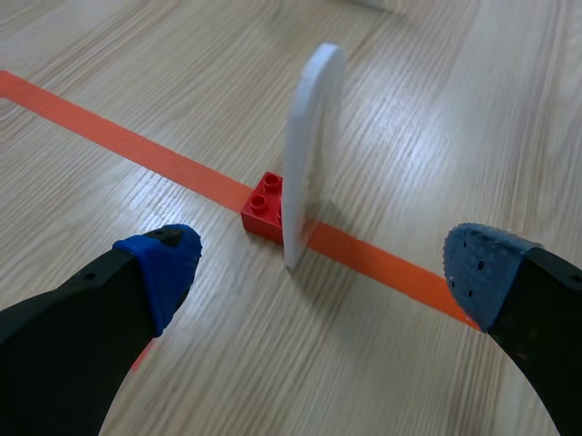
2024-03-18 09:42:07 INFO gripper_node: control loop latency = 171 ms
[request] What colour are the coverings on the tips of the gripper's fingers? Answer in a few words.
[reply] Blue
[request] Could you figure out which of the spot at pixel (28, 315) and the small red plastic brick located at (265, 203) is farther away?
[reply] the small red plastic brick located at (265, 203)
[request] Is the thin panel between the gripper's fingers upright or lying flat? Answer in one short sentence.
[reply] The panel is upright.
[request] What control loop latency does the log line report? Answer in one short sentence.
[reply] The reported control loop latency is 171 ms.
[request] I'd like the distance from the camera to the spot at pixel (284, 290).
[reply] about 19.3 centimeters
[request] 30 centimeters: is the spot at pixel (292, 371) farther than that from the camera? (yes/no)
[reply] no
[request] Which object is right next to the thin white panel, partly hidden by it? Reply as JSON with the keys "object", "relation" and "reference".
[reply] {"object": "red toy brick", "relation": "next to", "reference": "thin white panel"}
